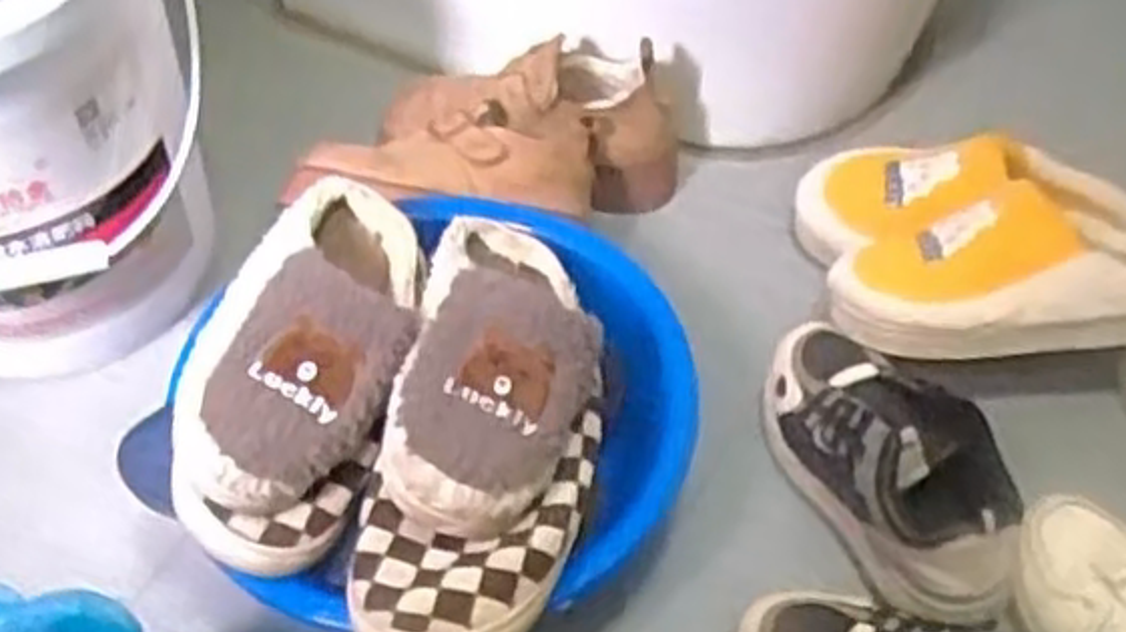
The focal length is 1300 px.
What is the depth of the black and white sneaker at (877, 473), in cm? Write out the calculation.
Edge pixels: (793, 328), (1000, 616)
Physical span across the view ≈ 23.4 cm
Apparent span = sqrt((1000 - 793)^2 + (616 - 328)^2) = 355 px
Depth = focal length * physical span / apparent span = 1300 * 23.4 / 355 = 85.7 cm
